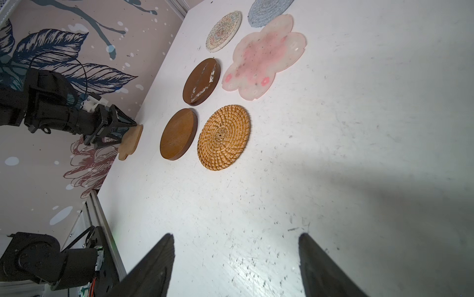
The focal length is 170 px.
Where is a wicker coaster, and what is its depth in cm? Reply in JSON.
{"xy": [226, 130], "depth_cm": 26.9}
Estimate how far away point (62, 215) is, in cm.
54.3
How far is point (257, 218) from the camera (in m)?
0.191
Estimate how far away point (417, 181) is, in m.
0.126
